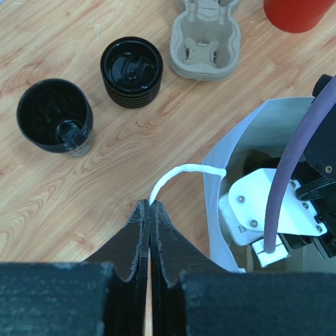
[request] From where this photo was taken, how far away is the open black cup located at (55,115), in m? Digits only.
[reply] 0.434
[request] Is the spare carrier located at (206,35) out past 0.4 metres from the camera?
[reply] Yes.
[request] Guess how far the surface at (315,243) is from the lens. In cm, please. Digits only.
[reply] 25.1
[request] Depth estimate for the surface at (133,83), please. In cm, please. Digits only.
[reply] 44.7
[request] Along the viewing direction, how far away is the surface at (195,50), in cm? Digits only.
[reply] 50.4
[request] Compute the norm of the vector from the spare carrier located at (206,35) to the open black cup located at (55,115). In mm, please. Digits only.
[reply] 272
